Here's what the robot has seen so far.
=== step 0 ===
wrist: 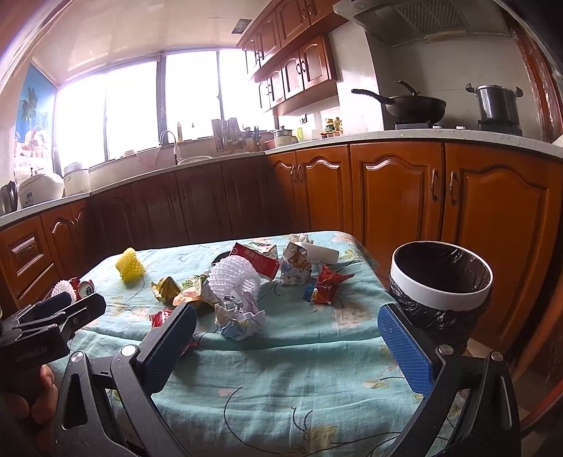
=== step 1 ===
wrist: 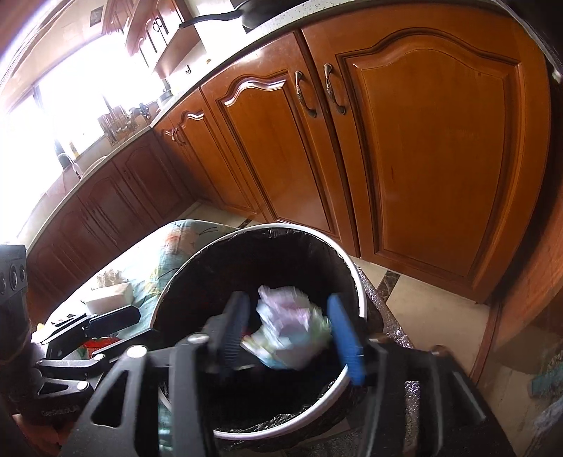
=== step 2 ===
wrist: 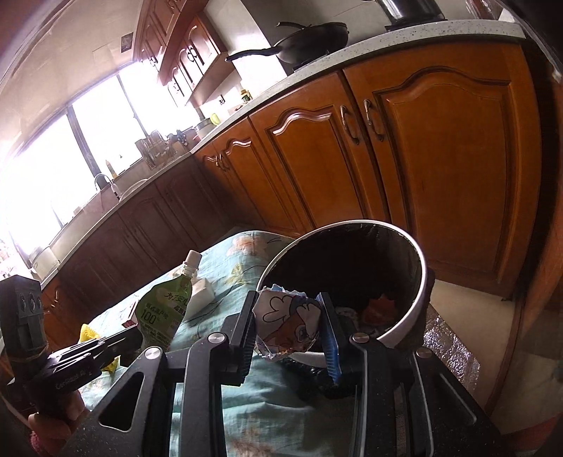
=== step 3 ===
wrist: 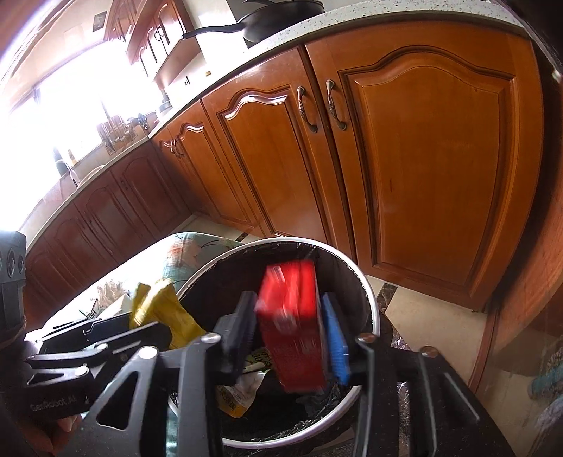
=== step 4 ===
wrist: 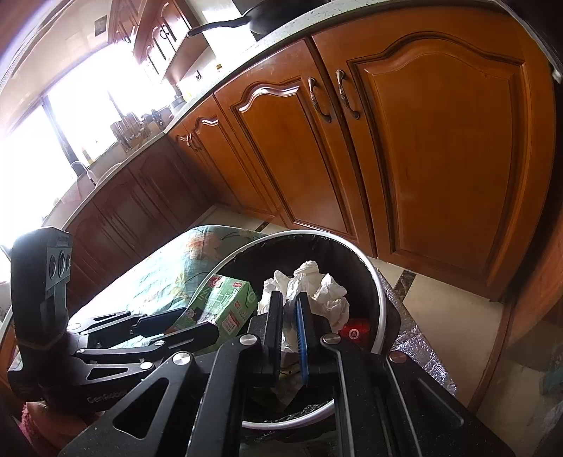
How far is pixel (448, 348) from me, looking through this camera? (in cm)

~43.1 centimeters

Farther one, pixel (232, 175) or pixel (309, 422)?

Pixel (232, 175)

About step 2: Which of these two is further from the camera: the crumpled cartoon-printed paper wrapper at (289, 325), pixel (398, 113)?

Pixel (398, 113)

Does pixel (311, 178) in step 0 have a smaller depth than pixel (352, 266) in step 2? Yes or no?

No

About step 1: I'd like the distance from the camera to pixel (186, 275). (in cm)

~22.4 centimeters

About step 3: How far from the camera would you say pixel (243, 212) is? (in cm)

~99.0 centimeters

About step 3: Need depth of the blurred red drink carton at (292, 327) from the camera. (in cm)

~10.5 centimeters

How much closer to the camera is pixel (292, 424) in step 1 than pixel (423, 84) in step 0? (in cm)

76.3 centimeters

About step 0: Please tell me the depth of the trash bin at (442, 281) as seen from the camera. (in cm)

~38.6 centimeters

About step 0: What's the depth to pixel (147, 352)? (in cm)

~6.4 centimeters

